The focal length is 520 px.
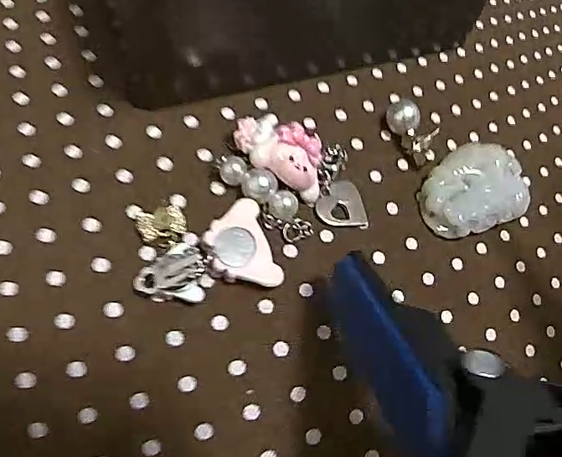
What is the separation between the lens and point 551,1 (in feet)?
0.804

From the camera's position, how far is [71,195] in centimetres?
12.8

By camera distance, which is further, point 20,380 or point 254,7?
point 254,7

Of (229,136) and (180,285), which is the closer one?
(180,285)

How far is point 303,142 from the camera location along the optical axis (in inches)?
5.53

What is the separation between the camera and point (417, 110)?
162 mm

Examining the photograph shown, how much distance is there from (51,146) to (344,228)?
8.5cm

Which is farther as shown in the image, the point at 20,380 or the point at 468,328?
the point at 468,328

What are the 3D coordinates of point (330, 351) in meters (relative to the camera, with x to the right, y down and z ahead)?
(0.013, 0.031, 0.128)

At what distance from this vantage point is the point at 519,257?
15.6 centimetres

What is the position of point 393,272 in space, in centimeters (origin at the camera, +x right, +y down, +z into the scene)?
(3.1, 1.3, 14.2)

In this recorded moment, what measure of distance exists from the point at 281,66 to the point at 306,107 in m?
0.016

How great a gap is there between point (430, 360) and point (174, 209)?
0.257ft

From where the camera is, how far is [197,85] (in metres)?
0.145

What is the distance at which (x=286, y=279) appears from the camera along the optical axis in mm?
134

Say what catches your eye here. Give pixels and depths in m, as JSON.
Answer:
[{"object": "pale jade carving", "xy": [473, 191], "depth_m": 0.154}, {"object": "pearl earring", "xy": [410, 128], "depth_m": 0.159}, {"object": "heart pendant", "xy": [343, 208], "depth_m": 0.147}, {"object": "silver charm", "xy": [172, 279], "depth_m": 0.123}]

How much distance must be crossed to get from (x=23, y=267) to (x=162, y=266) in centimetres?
3.4

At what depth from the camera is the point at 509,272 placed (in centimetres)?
15.3
